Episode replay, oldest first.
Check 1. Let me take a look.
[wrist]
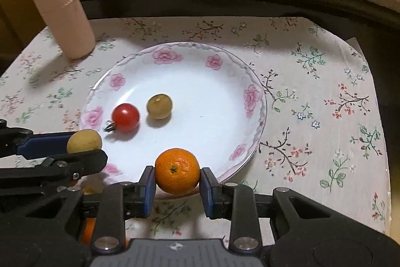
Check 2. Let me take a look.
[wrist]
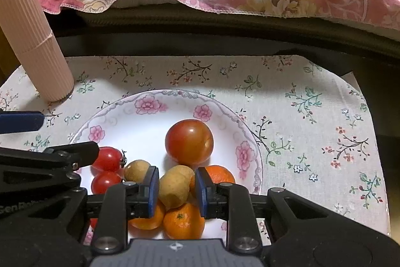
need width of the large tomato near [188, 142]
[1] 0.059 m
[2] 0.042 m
2
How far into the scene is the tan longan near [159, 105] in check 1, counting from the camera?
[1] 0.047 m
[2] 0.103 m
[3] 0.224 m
3
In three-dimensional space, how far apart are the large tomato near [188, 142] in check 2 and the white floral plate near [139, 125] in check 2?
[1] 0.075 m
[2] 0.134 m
1
